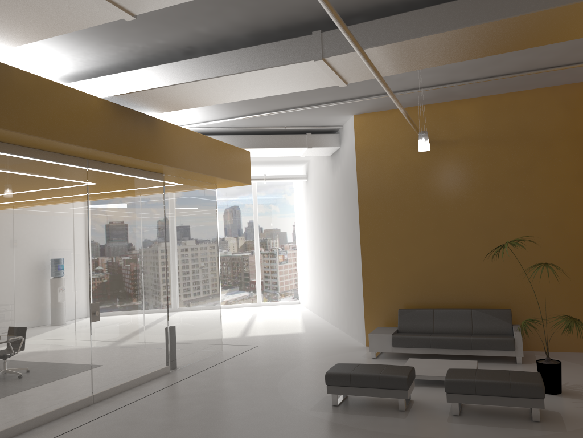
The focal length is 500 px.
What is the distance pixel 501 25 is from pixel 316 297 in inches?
410

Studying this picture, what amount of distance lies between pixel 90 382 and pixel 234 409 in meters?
2.03

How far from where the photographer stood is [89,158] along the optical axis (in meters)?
6.89

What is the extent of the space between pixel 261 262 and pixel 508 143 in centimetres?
1036

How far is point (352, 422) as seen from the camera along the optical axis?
554 cm

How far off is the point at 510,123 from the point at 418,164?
1708 mm

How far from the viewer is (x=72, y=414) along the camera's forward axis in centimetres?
631

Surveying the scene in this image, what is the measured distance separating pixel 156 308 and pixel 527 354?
6160 millimetres

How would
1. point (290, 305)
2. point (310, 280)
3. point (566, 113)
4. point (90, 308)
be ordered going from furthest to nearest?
point (290, 305), point (310, 280), point (566, 113), point (90, 308)

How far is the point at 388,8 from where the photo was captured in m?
5.53

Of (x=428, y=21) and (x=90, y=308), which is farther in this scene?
(x=90, y=308)

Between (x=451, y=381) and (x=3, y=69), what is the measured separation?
5.82 metres

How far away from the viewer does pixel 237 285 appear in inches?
685

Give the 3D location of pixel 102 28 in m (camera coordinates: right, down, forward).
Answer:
(-2.12, -2.14, 5.68)

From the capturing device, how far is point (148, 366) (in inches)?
308

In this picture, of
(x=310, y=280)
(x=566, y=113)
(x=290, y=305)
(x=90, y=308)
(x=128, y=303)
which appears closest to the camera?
(x=90, y=308)

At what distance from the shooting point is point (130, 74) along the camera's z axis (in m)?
6.56

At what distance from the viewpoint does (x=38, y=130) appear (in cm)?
557

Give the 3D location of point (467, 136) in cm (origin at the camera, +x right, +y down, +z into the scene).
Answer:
(319, -149, 914)

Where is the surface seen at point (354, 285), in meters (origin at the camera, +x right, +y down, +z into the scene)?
(1.29, 1.36, 10.36)

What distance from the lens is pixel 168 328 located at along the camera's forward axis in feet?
27.4

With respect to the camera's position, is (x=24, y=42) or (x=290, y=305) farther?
(x=290, y=305)
